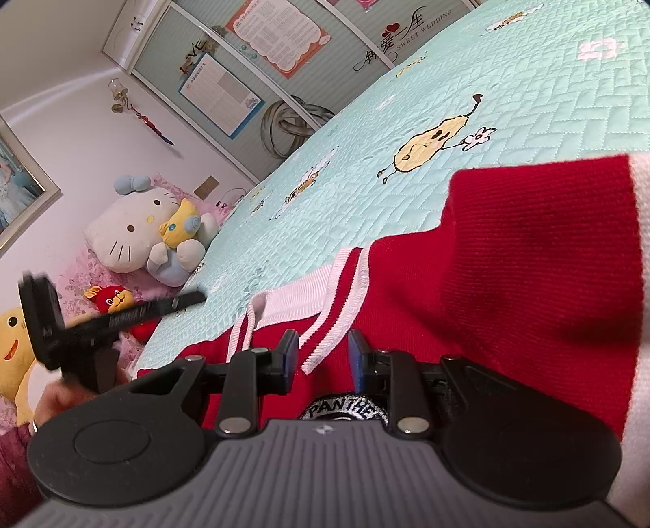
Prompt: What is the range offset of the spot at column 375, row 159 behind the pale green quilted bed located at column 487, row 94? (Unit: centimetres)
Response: 11.5 centimeters

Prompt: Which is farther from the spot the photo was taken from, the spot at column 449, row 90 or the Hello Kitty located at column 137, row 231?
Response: the Hello Kitty located at column 137, row 231

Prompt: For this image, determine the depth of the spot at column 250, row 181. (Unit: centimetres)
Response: 239.6 centimeters

